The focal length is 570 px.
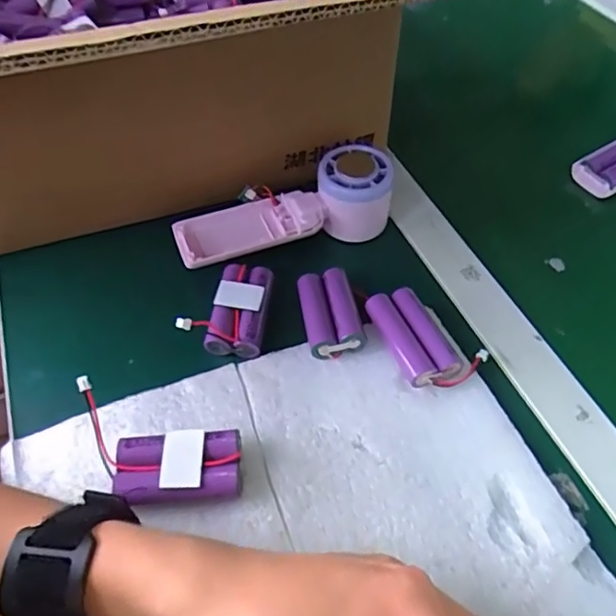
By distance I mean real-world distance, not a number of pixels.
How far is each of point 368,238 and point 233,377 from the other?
162 millimetres

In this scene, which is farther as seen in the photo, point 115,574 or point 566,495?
point 566,495

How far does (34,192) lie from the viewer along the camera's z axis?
0.38 m

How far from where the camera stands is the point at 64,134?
33.1cm

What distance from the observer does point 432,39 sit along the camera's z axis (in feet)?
2.72

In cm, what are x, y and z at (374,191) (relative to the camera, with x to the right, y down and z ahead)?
(4.7, -8.4, 40.3)

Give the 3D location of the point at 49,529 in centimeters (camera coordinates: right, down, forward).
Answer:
(-10.6, 9.1, 24.0)

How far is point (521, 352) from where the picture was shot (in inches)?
15.15

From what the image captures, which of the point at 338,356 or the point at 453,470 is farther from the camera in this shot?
the point at 338,356

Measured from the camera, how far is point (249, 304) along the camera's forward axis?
1.240 ft

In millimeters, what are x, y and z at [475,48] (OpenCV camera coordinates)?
(265, -411, 874)

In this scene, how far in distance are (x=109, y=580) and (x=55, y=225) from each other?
0.876ft

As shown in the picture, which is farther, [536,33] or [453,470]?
[536,33]

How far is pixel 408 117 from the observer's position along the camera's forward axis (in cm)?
98.5

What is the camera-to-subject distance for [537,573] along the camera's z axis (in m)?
0.30

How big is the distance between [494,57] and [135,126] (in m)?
0.78

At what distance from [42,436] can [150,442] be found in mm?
72

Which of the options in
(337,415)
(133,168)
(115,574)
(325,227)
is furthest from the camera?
(325,227)

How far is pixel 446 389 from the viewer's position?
1.162 feet

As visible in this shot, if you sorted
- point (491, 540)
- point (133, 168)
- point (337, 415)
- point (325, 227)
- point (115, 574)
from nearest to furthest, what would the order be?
point (115, 574), point (491, 540), point (337, 415), point (133, 168), point (325, 227)

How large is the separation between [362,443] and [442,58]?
74.4 centimetres

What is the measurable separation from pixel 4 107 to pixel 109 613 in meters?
0.26

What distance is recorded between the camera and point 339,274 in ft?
1.32
